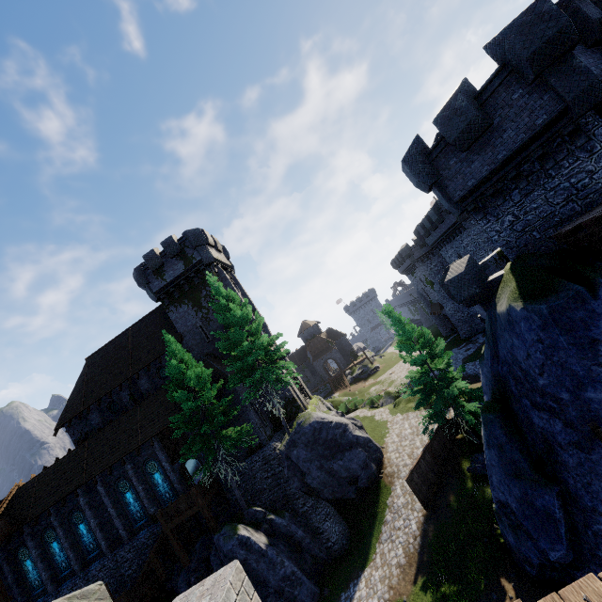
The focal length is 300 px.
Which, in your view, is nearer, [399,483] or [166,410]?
[399,483]

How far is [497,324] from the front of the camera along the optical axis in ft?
42.7

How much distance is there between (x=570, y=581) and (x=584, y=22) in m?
19.5

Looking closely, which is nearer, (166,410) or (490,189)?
(490,189)

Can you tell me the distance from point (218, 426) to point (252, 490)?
5.65 meters

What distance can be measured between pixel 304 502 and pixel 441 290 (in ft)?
123

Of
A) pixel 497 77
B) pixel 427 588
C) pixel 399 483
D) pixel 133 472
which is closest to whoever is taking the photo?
pixel 497 77

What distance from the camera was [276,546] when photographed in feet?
62.4

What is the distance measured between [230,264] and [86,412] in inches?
807

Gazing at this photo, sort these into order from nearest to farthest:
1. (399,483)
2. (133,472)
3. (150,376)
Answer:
(399,483), (133,472), (150,376)

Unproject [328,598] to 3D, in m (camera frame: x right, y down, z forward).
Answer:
(1.62, 17.43, 17.62)

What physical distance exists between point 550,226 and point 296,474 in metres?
20.4

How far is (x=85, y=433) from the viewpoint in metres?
29.2

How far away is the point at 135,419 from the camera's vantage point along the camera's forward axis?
2623 centimetres

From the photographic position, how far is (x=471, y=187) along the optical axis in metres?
12.8

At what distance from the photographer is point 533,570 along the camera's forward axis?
11.7 metres

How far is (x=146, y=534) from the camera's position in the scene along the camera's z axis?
24.0m

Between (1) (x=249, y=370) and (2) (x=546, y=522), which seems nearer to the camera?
(2) (x=546, y=522)

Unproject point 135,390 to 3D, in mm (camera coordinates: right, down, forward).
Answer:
(-15810, 8603, 28828)

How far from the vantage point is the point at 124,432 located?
2608 centimetres

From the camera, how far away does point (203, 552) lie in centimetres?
2220

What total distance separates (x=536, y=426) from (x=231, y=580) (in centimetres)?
1254

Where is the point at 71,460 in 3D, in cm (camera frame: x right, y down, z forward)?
(-2068, 1433, 2706)
